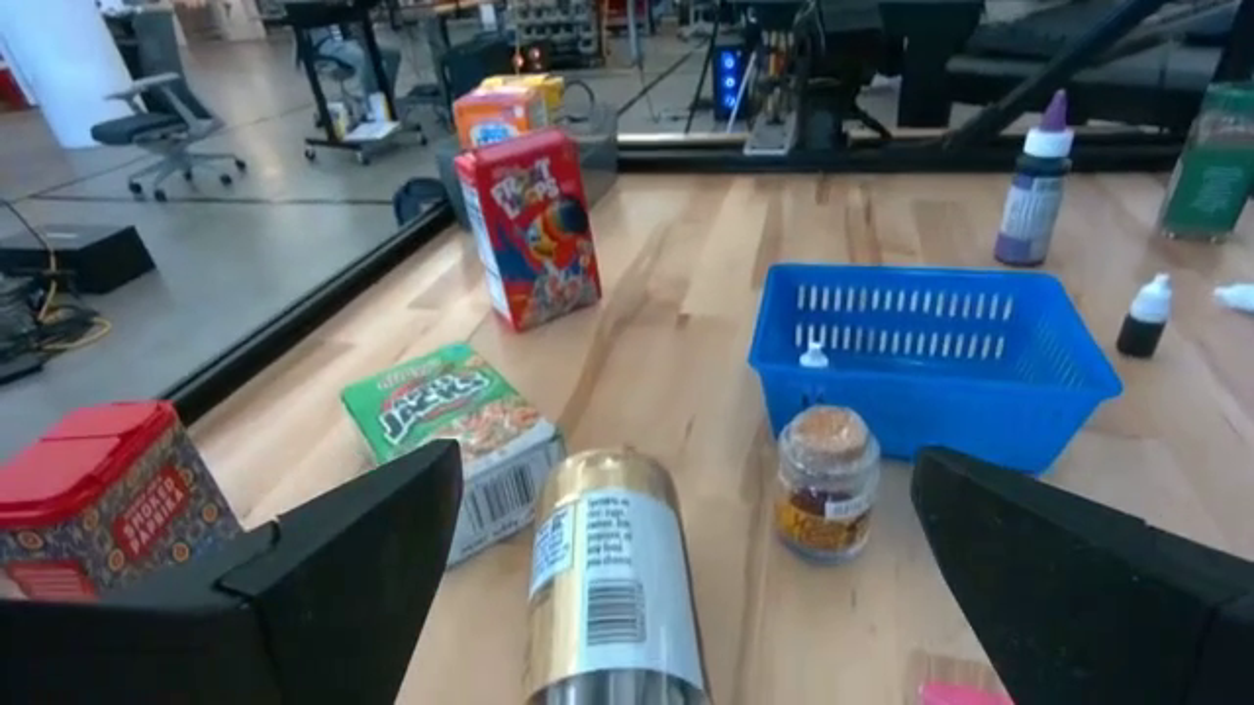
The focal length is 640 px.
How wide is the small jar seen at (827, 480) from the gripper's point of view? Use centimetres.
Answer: 4
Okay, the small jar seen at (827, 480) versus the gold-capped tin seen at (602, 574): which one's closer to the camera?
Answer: gold-capped tin
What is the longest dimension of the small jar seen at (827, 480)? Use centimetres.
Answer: 7
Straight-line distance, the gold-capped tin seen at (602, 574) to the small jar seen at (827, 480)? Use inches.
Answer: 4
